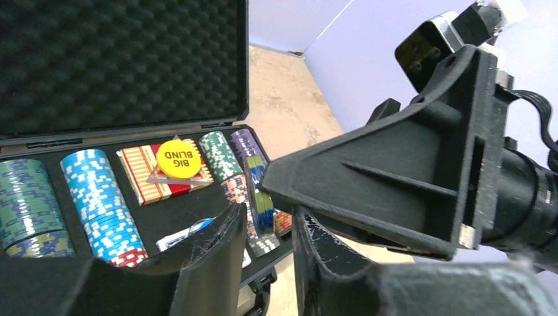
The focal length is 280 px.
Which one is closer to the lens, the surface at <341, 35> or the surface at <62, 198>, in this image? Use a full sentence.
Of the surface at <341, 35> and the surface at <62, 198>, the one in front from the camera's view is the surface at <62, 198>.
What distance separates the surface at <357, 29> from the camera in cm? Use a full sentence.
The image puts the surface at <357, 29> at a depth of 75.2 cm.
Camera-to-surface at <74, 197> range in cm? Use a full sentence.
The surface at <74, 197> has a depth from the camera of 25.8 cm.
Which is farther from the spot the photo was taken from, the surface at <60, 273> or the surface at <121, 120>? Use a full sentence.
Given the surface at <60, 273> and the surface at <121, 120>, the farther one from the lens is the surface at <121, 120>.
